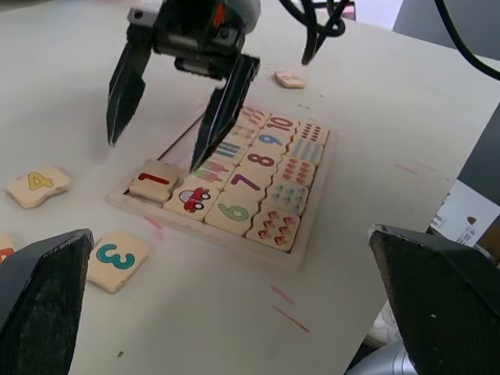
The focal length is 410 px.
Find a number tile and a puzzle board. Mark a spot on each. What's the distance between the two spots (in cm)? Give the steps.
Number tile: pixel (31, 189), depth: about 26.2 cm
Puzzle board: pixel (280, 154), depth: about 33.3 cm
Difference across the image: about 17.6 cm
Depth difference = 33.3 - 26.2 = 7.1 cm
Distance = sqrt(difference across the image^2 + depth difference^2) = sqrt(17.6^2 + 7.1^2) = 19.0 cm
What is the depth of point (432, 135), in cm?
40.7
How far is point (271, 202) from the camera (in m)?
0.279
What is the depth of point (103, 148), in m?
0.311
